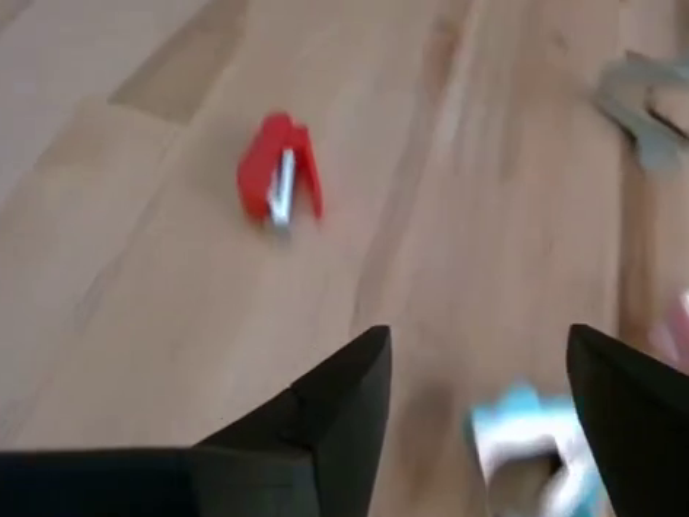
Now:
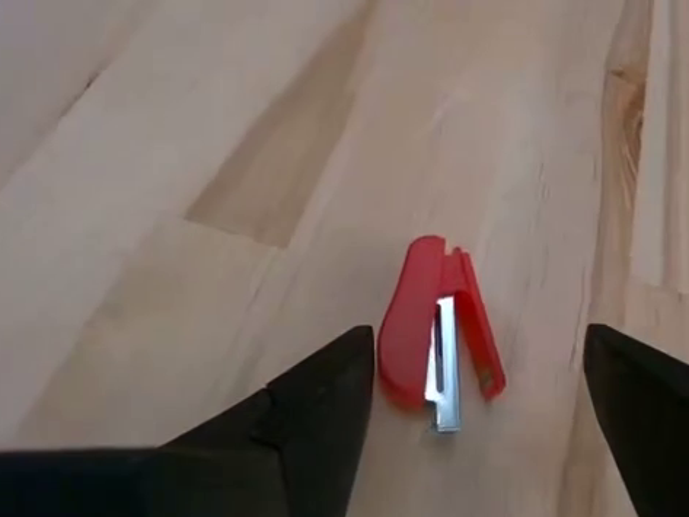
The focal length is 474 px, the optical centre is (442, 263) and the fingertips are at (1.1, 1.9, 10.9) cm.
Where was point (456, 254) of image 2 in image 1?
[299, 127]
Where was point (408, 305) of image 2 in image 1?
[261, 150]
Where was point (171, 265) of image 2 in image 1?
[98, 132]
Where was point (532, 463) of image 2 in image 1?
[344, 256]
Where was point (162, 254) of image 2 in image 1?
[91, 128]
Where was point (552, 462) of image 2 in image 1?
[359, 256]
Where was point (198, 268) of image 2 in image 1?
[119, 135]
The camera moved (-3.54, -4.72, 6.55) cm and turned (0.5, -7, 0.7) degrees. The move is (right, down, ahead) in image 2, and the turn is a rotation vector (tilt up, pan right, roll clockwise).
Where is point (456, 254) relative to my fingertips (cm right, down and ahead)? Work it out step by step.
In image 1: (299, 127)
Lens distortion: small
Corrected for the turn = (299, 127) rotated by (-0.5, 7, -0.7) degrees = (359, 137)
Parallax in y = 137 - 254 = -117 px
Pixels from centre = 137 - 263 = -126 px
Depth = (focal length * move down - pixels from centre * move ahead) / parallax = (474 * (-4.72) - (-126) * 6.55) / (-117) = (-2237.28 - (-825.3)) / (-117) = -1411.98 / (-117) = 12.1 cm
Right of the camera = (x - centre x) * depth / focal length = (456 - 442) * 12.1 / 474 = 0.4 cm
Down from the camera = (y - centre y) * depth / focal length = (254 - 263) * 12.1 / 474 = -0.2 cm
Offset = (right, down, depth) - fingertips = (0.4, -0.2, 12.1) - (1.1, 1.9, 10.9) = (-0.7, -2.1, 1.2) cm
Is that point where the fingertips would close? no
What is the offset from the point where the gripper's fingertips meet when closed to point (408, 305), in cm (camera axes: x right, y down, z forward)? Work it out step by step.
In image 1: (261, 150)
Lens distortion: small
Corrected for the turn = (261, 150) rotated by (-0.5, 7, -0.7) degrees = (324, 160)
Parallax in y = 160 - 305 = -145 px
Pixels from centre = 160 - 263 = -103 px
Depth = (focal length * move down - pixels from centre * move ahead) / parallax = (474 * (-4.72) - (-103) * 6.55) / (-145) = (-2237.28 - (-674.65)) / (-145) = -1562.63 / (-145) = 10.8 cm
Right of the camera = (x - centre x) * depth / focal length = (408 - 442) * 10.8 / 474 = -0.8 cm
Down from the camera = (y - centre y) * depth / focal length = (305 - 263) * 10.8 / 474 = 1.0 cm
Offset = (right, down, depth) - fingertips = (-0.8, 1.0, 10.8) - (1.1, 1.9, 10.9) = (-1.9, -0.9, -0.1) cm
Is that point where the fingertips would close? yes
